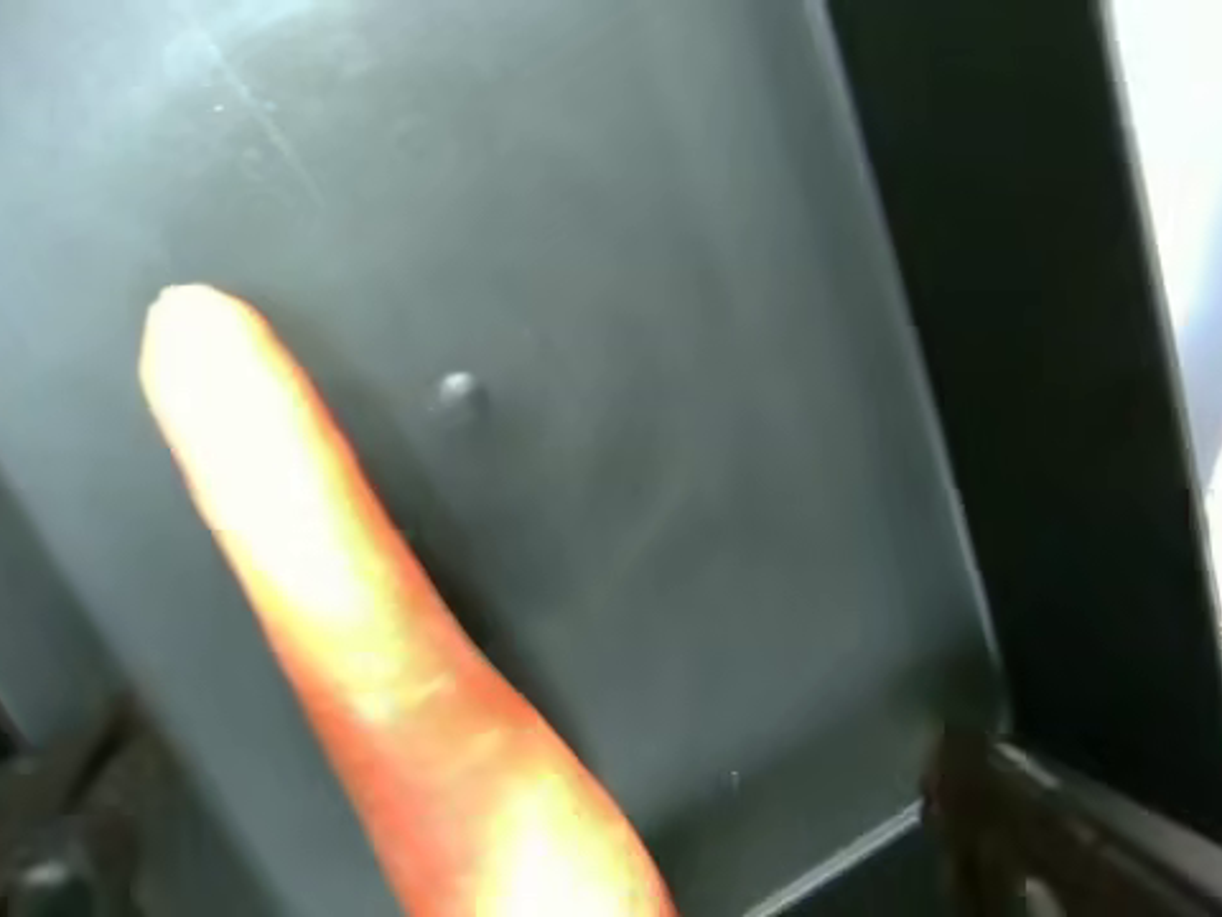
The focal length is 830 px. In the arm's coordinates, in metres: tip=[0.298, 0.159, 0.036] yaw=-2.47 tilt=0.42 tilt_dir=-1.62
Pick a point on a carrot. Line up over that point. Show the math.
Carrot: pixel (500, 831)
Spot straight below the gripper: (490, 686)
Error right in the picture: about 0.001 m
Error up in the picture: about -0.020 m
Picture right, in the arm's axes = (cos(yaw), sin(yaw)) = (cos(-2.47), sin(-2.47)) = (-0.783, -0.622)
Picture up, in the arm's axes = (-sin(yaw), cos(yaw)) = (0.622, -0.783)
Move = error right * picture right + error up * picture up = 0.001 * (-0.783, -0.622) + (-0.020) * (0.622, -0.783) = (-0.013, 0.015) m
Goal = tip + move = (0.298, 0.159) + (-0.013, 0.015) = (0.285, 0.174) m
Distance to move = sqrt((-0.013)^2 + 0.015^2) = 0.01985 m
Lined up before moving (within 0.02 m)? 0.01985 < 0.02, so yes
